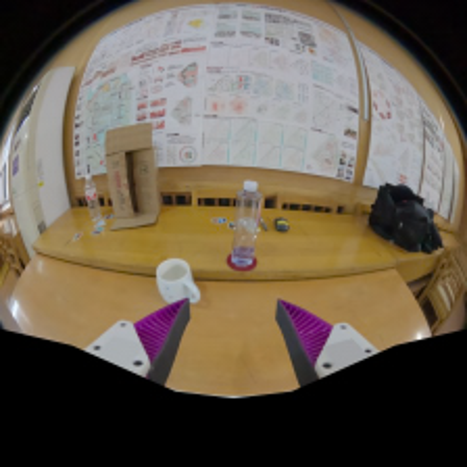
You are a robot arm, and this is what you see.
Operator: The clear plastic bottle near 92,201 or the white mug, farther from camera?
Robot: the clear plastic bottle
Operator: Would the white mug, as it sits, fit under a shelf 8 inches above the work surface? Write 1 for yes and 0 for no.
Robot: 1
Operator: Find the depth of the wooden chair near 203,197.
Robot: ~34.9 inches
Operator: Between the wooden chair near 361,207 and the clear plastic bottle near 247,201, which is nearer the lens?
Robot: the clear plastic bottle
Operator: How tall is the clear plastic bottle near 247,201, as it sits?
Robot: ~10.8 inches
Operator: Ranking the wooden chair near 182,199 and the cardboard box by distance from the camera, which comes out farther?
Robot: the wooden chair
